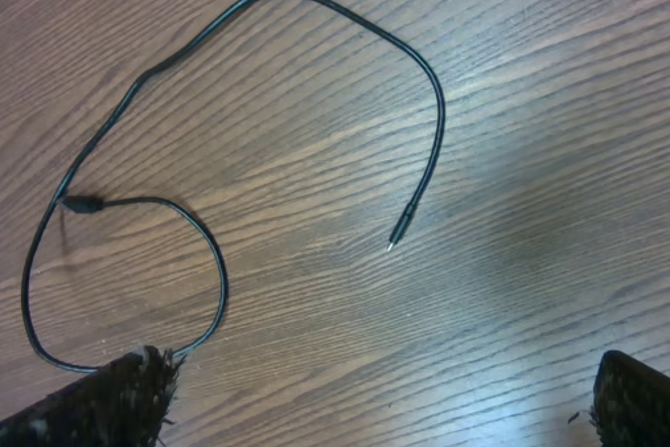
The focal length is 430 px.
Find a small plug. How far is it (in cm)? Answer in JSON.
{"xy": [85, 204], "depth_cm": 35.9}
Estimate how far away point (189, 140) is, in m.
0.33
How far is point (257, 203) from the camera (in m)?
0.33
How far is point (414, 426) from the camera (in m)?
0.33
